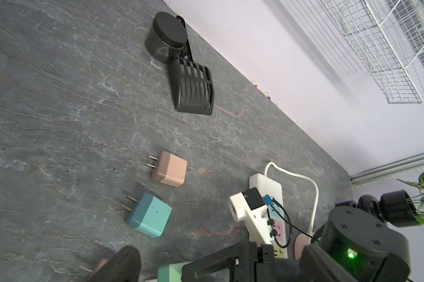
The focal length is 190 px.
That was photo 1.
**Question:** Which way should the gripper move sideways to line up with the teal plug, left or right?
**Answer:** Left

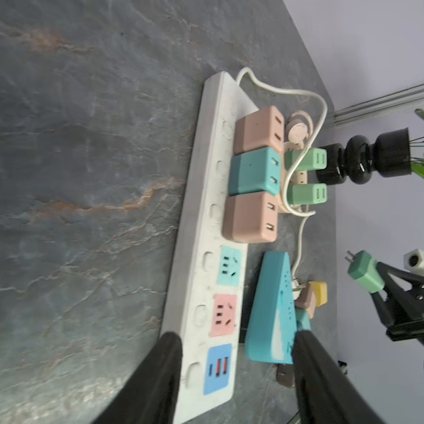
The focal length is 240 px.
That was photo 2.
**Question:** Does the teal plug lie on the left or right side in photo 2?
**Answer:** Right

